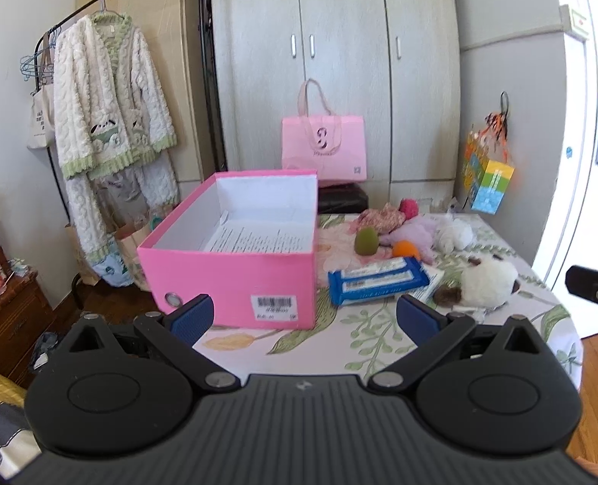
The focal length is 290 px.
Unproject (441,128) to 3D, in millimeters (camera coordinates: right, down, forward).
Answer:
(632, -500, 1084)

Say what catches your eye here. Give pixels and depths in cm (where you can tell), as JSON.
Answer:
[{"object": "white-and-brown plush", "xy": [486, 284], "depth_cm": 29.9}, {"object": "blue wipes pack", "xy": [379, 279], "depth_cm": 35.8}, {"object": "clothes rack", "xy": [55, 170]}, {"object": "open pink box", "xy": [238, 262], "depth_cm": 28.2}]

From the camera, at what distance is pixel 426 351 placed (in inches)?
2.82

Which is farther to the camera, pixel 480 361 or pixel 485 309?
pixel 485 309

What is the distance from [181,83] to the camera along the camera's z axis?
106.1 cm

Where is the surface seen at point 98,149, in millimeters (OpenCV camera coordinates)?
(-698, -316, 774)

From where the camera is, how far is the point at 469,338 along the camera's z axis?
0.08 meters

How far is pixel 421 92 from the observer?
100.8cm

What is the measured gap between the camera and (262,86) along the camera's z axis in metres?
1.00

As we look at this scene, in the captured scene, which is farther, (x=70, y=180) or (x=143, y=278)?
(x=143, y=278)

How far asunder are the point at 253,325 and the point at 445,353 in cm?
28.8

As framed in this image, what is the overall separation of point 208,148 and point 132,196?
48.7 centimetres

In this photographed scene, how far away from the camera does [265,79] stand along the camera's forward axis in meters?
0.99

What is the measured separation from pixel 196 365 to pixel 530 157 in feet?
3.22

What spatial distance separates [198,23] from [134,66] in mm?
438

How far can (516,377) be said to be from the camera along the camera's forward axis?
0.161ft

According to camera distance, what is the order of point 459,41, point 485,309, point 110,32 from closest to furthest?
point 485,309 < point 110,32 < point 459,41

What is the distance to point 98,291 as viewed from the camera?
137.9 centimetres
